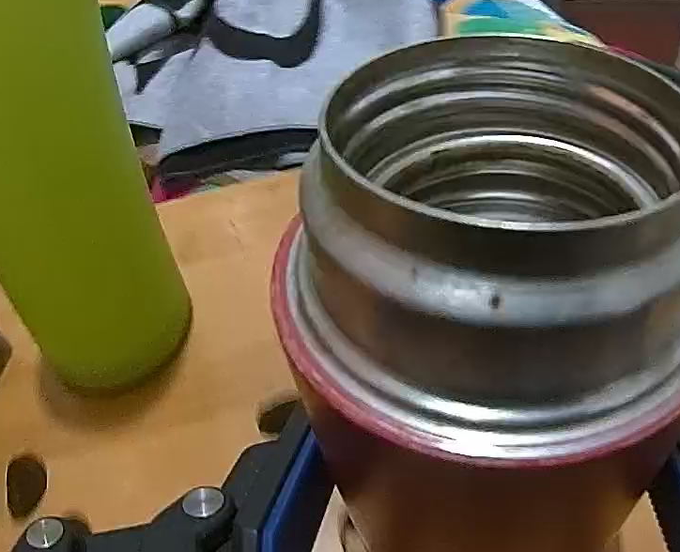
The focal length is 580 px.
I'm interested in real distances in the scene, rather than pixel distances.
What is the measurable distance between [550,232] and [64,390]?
20.6 cm

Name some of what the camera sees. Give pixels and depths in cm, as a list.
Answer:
- red thermos cup [491,500]: 5.9 cm
- tall green bottle [31,125]: 13.4 cm

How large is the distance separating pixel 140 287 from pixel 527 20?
543 millimetres

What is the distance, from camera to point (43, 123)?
0.136 m

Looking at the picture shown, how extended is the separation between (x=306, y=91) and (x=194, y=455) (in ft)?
0.936

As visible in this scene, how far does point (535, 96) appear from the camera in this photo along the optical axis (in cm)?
8.0

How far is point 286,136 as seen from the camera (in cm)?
37.1

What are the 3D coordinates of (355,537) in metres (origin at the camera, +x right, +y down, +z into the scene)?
(0.001, 0.075, 0.155)

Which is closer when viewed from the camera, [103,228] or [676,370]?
[676,370]

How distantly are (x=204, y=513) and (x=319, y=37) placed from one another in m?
0.434

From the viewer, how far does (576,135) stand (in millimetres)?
79

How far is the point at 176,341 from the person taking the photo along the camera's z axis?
0.207m

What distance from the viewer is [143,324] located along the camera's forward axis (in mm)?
191

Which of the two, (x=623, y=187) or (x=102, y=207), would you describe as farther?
(x=102, y=207)

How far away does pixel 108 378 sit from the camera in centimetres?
19.4

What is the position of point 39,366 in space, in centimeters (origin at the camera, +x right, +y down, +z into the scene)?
(-12.4, 3.7, 21.0)

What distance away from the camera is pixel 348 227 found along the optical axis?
56mm

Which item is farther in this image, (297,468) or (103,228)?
(103,228)
